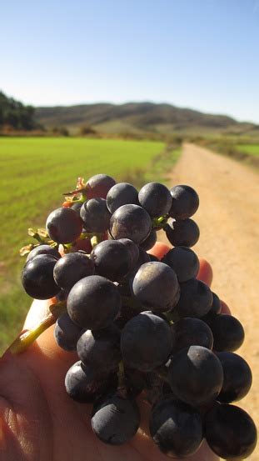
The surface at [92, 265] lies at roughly 14.6 cm from the camera.
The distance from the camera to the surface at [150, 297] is 13.7 cm.
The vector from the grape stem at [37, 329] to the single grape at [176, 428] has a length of 5.1 cm.
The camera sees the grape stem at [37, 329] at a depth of 15.5 cm.
